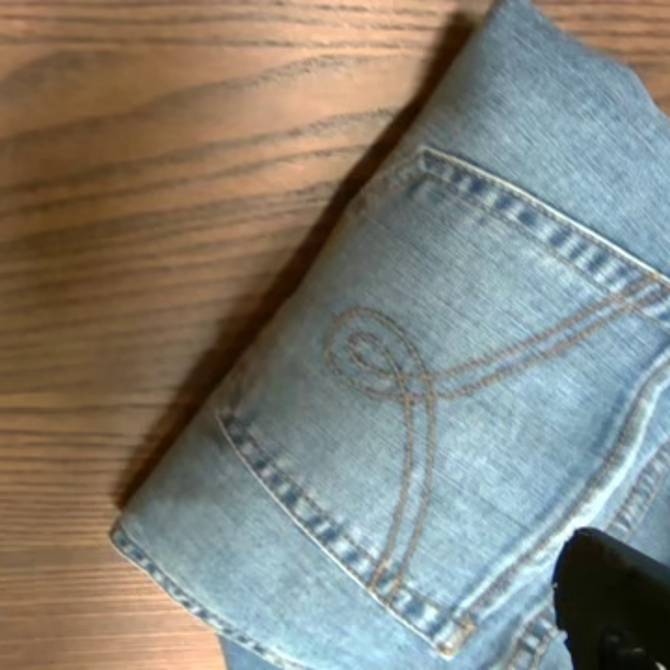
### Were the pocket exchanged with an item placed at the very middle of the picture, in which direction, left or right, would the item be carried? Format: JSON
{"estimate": "right"}

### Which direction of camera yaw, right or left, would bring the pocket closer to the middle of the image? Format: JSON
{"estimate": "right"}

